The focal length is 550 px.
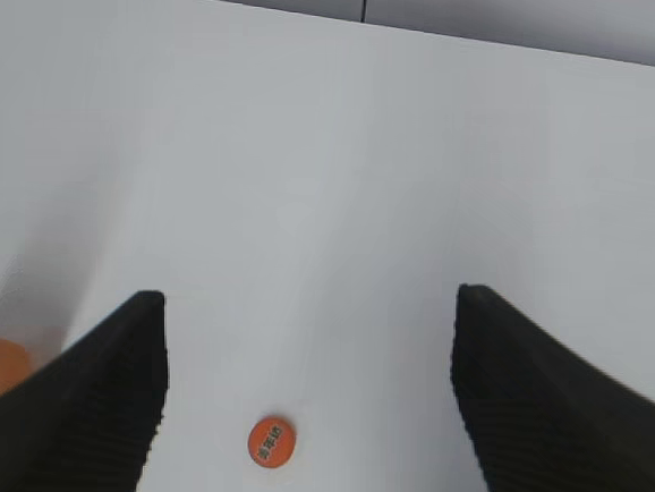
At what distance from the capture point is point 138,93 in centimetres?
45.6

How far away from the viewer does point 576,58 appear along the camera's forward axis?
18.05 inches

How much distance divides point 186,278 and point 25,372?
0.394ft

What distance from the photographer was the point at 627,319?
1.289ft

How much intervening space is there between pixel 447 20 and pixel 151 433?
526mm

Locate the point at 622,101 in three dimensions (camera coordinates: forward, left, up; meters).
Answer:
(0.445, -0.235, 0.115)

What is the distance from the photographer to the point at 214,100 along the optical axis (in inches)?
17.81

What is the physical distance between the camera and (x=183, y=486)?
365mm

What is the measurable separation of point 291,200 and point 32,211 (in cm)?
19.9

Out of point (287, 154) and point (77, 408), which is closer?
point (77, 408)

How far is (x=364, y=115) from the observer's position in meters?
0.45

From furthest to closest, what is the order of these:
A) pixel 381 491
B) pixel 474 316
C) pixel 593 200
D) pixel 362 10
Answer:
pixel 362 10 > pixel 593 200 > pixel 381 491 > pixel 474 316

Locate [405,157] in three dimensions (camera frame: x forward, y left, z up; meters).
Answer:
(0.433, -0.061, 0.070)

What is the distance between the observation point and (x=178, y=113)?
1.474 feet

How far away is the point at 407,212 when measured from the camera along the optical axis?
0.42 metres

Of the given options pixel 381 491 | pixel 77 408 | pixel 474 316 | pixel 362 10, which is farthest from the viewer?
pixel 362 10

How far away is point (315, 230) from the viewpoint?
416 millimetres

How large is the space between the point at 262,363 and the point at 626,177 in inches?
11.92

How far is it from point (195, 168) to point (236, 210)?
5.0 centimetres

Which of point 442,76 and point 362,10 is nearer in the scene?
point 442,76

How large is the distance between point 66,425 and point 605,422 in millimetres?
70

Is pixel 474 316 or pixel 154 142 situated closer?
pixel 474 316

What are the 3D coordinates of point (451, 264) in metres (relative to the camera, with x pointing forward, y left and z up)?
(0.406, -0.090, -0.013)
